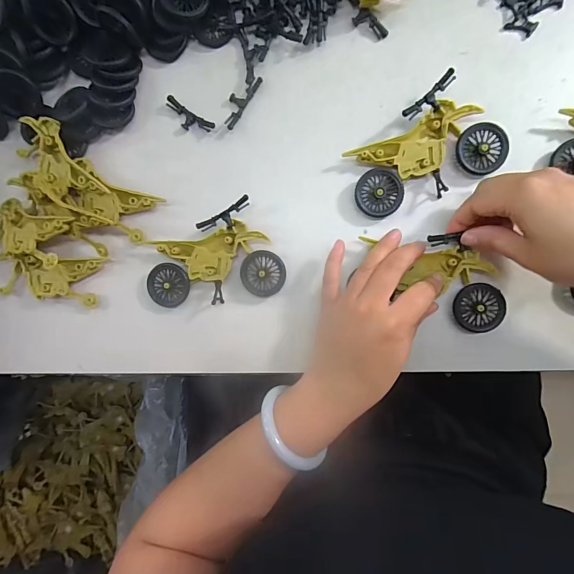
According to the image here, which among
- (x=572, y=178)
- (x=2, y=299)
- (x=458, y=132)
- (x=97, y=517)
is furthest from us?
(x=97, y=517)

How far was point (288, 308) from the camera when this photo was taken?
30.9 centimetres

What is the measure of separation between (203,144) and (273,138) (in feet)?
0.199

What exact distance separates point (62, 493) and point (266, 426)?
23.70 inches

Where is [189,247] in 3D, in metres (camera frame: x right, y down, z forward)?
(-0.084, -0.034, 0.309)

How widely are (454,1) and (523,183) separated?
0.176 metres

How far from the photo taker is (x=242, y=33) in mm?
303

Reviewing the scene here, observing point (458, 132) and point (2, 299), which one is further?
point (2, 299)

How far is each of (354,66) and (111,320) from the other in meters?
0.303

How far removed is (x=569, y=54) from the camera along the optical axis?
28.2cm

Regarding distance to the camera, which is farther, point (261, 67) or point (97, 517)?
point (97, 517)

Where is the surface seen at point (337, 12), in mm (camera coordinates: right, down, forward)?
(41, -224, 295)

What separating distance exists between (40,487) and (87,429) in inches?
5.71

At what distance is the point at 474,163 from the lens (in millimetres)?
284

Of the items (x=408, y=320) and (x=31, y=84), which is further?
(x=31, y=84)

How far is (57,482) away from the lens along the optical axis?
64.6 centimetres

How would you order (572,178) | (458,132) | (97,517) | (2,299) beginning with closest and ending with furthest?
(572,178)
(458,132)
(2,299)
(97,517)

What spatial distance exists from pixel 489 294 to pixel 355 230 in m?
0.116

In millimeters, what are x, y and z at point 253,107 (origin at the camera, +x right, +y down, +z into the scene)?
(-28, -152, 306)

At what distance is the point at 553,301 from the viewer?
287mm

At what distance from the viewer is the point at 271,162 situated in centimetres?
30.6

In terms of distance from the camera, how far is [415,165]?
28.8 cm

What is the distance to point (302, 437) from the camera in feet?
0.876
